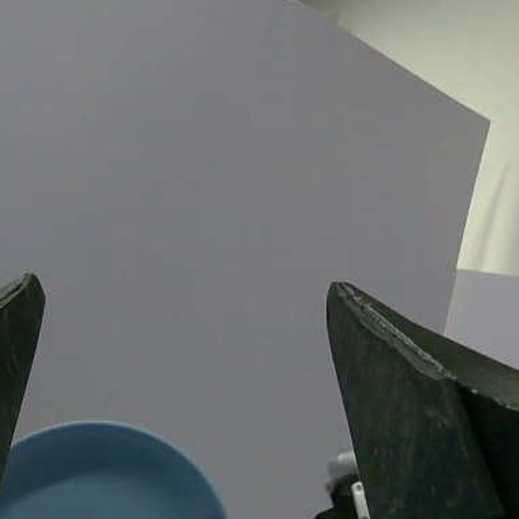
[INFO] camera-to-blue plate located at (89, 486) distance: 15 inches.
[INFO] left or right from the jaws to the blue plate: Left.
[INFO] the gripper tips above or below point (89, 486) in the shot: Above.
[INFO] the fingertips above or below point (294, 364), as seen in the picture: Above.
